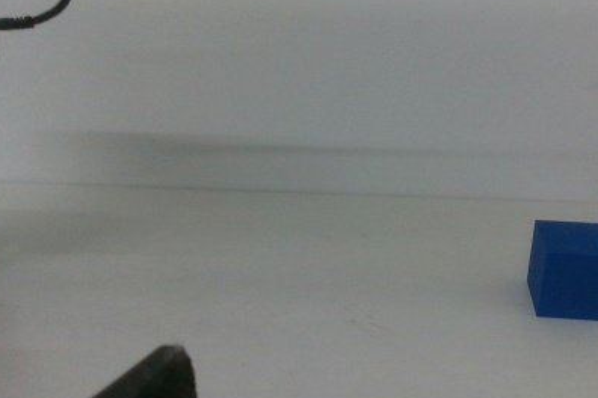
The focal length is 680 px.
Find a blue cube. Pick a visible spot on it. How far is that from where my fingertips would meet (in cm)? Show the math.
Where the fingertips would meet: at (402, 396), depth ~ 11.9 cm
Blue cube: at (574, 270), depth ~ 46.5 cm
Ahead = object depth - fingertip depth = 46.5 - 11.9 = 34.6 cm
Right of the fingertips ~ 13.9 cm
Down from the fingertips ~ 0.7 cm
Total distance = sqrt(ahead**2 + right**2 + down**2) = sqrt(34.6**2 + 13.9**2 + 0.7**2) = 37.3 cm
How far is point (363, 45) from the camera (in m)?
0.63
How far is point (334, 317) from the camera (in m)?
0.47
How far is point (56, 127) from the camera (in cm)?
66.7
